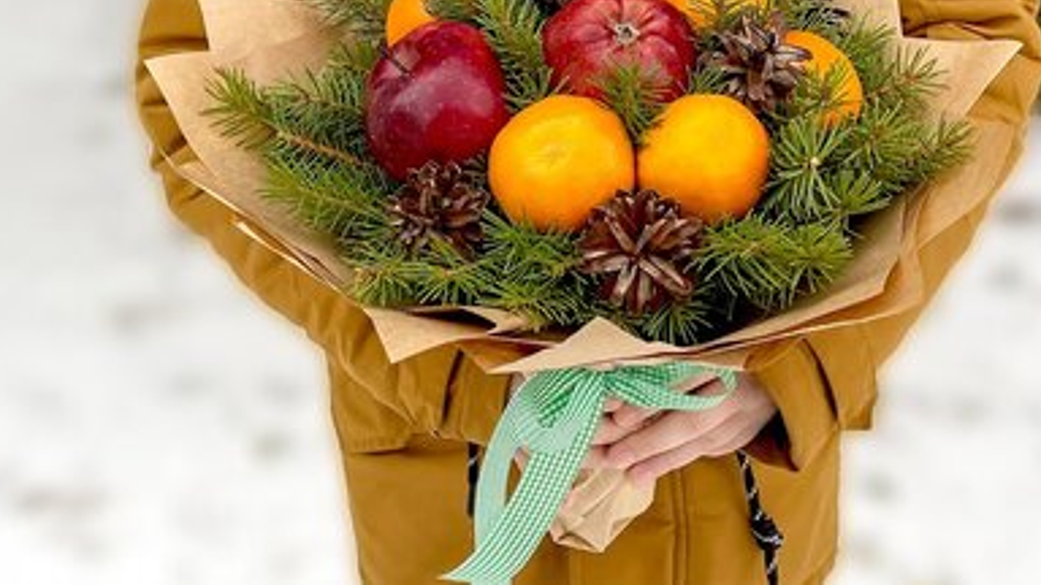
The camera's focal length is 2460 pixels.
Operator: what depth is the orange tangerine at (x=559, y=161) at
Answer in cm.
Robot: 114.9 cm
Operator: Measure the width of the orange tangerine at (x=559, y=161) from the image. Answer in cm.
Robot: 7.0 cm
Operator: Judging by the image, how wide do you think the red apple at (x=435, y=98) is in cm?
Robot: 8.1 cm
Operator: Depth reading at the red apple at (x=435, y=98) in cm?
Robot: 117.1 cm
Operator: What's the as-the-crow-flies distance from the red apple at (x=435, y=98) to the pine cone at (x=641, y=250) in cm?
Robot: 12.4 cm
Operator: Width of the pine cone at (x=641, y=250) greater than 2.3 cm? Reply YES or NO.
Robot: YES
